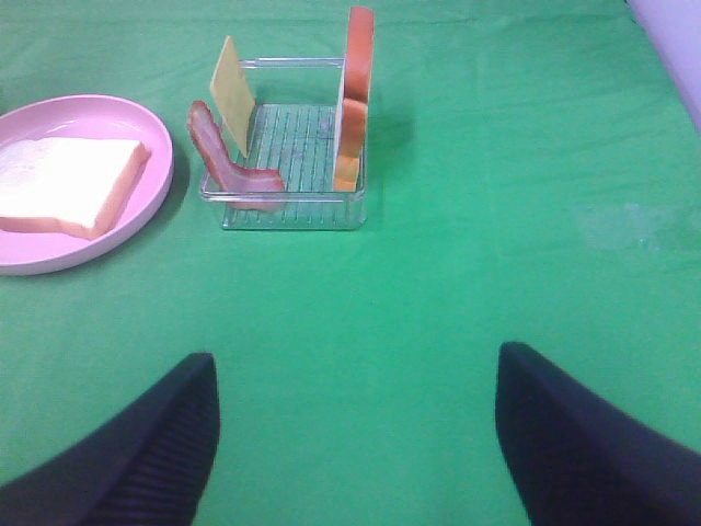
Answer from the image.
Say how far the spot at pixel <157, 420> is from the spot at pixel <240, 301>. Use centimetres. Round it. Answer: 34cm
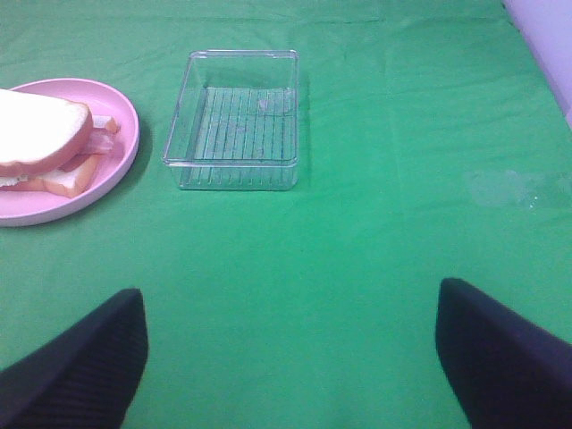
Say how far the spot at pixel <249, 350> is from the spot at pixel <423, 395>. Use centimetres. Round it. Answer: 13cm
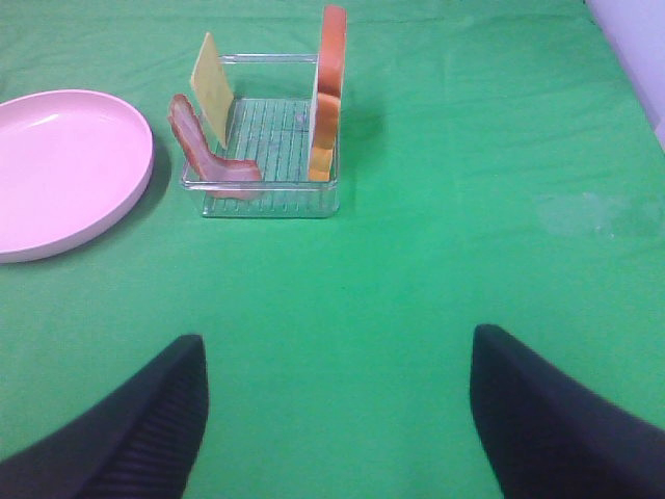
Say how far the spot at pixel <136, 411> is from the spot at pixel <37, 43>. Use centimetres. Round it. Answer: 69cm
